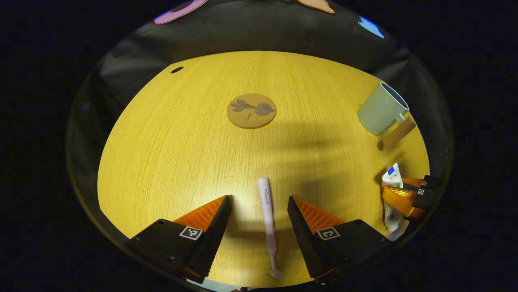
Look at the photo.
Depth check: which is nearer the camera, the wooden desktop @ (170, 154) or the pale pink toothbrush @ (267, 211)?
The pale pink toothbrush
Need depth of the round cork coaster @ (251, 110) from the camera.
21.1 centimetres
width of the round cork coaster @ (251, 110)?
8.6 centimetres
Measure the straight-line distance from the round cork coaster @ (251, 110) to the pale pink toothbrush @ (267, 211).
17.5 centimetres
